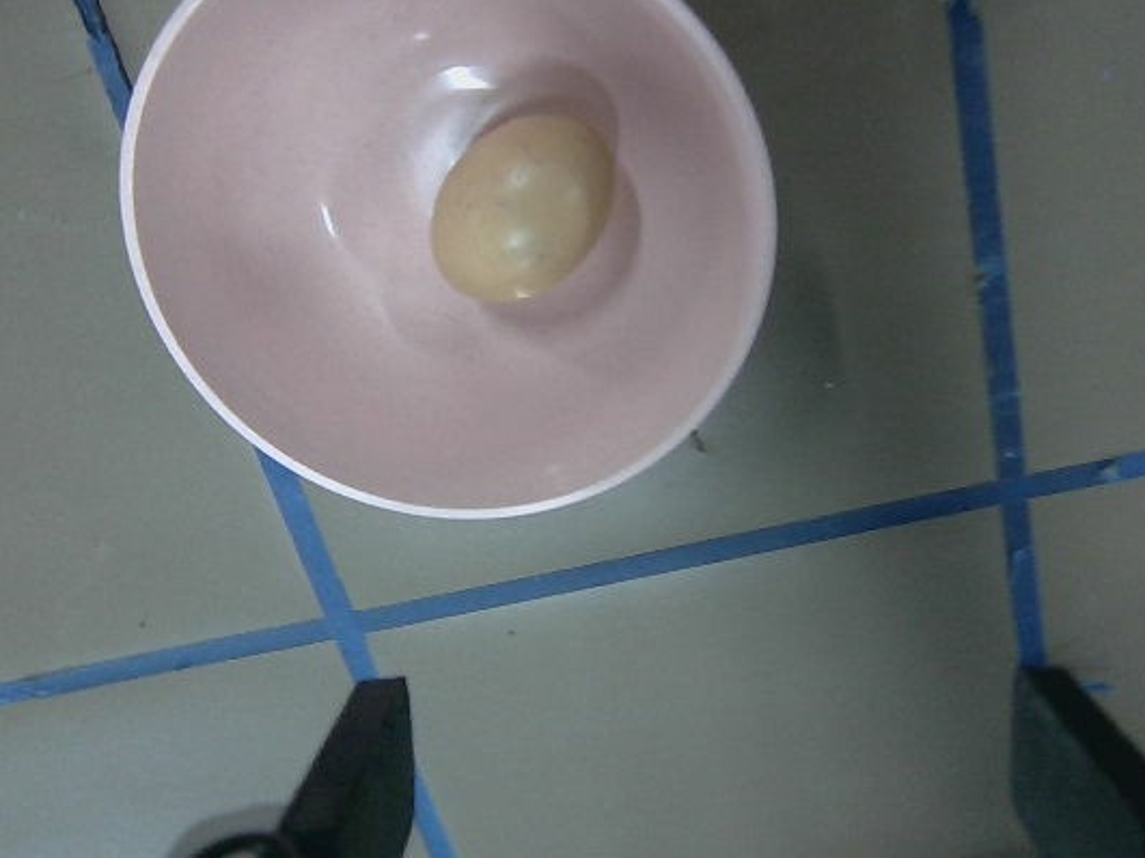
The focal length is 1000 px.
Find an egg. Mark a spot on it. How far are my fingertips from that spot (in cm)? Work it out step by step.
Where the fingertips would meet: pixel (704, 702), depth: about 16.0 cm
Egg: pixel (522, 205), depth: about 25.1 cm
Forward = object depth - fingertip depth = 25.1 - 16.0 = 9.1 cm
Right of the fingertips: about -3.9 cm
Down from the fingertips: about -9.2 cm
Straight-line distance = sqrt(forward^2 + right^2 + down^2) = sqrt(9.1^2 + (-3.9)^2 + (-9.2)^2) = 13.5 cm
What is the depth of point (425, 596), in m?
0.347
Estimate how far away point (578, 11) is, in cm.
25.3
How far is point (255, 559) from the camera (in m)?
0.339
